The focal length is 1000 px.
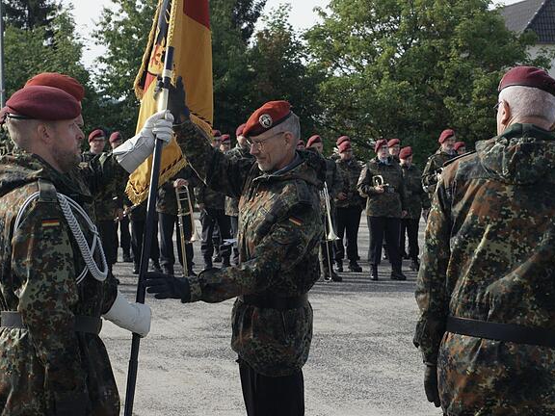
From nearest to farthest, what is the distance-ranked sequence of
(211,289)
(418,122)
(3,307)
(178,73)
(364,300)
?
(3,307) → (211,289) → (178,73) → (364,300) → (418,122)

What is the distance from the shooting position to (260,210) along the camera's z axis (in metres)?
4.90

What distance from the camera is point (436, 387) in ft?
13.4

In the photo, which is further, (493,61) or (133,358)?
(493,61)

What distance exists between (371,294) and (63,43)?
31472 mm

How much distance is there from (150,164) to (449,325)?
2534 millimetres

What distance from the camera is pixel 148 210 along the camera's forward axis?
191 inches

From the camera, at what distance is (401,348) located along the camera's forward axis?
916 cm

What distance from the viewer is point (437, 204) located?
4086 mm

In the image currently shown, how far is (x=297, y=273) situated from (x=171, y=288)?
720mm

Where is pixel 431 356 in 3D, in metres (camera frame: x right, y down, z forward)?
(0.63, 0.61, 4.09)

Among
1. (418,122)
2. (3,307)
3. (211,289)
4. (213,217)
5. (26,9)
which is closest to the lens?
(3,307)

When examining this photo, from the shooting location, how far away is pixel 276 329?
4864 millimetres

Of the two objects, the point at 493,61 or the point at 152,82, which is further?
the point at 493,61

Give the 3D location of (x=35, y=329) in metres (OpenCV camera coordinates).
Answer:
(-0.87, 0.44, 3.60)

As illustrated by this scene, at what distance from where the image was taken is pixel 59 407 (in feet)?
11.9

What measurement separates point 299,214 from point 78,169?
107 centimetres

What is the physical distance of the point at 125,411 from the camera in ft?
15.1

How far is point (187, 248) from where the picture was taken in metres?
15.3

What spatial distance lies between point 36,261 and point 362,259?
48.0 feet

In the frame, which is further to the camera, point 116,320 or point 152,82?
point 152,82

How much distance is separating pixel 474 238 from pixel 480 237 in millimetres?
25

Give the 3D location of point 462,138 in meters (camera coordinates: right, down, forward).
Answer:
(9.35, -3.52, 50.55)
